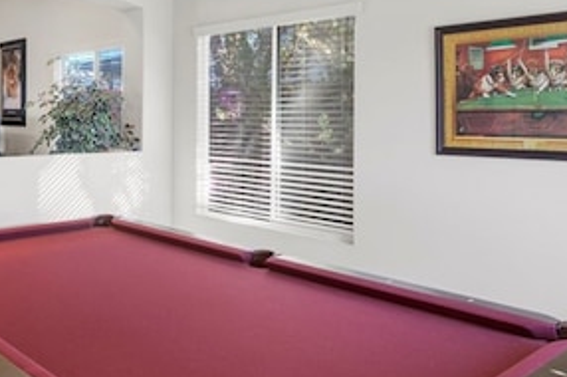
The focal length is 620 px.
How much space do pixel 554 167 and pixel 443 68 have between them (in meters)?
0.74

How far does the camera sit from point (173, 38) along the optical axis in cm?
485

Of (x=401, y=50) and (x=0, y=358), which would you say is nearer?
(x=0, y=358)

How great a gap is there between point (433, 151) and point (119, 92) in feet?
9.70

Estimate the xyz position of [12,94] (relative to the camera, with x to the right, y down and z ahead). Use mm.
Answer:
(-3126, -1078, 6798)

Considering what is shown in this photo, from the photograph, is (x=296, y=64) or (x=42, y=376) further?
(x=296, y=64)

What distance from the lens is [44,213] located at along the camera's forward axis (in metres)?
4.22

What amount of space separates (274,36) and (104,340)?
9.62 feet

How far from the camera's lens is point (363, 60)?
373cm

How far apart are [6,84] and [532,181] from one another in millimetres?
5849

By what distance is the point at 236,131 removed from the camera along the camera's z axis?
4589mm

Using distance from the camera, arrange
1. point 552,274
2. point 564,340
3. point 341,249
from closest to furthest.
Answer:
point 564,340 → point 552,274 → point 341,249

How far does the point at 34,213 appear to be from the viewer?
13.6ft

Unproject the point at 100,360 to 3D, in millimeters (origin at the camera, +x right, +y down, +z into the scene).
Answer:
(-469, 429, 1598)

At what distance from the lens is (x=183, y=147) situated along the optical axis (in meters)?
4.89

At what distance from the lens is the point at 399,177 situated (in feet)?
12.1

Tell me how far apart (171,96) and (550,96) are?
9.31 feet

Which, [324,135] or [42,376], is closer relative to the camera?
[42,376]

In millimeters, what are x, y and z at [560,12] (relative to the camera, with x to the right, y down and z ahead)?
(1282, -834, 3019)

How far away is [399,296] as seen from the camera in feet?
7.06

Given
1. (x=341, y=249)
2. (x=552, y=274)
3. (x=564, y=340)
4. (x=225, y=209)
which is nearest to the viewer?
(x=564, y=340)

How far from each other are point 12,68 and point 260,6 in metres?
3.88

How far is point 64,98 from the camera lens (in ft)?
16.5
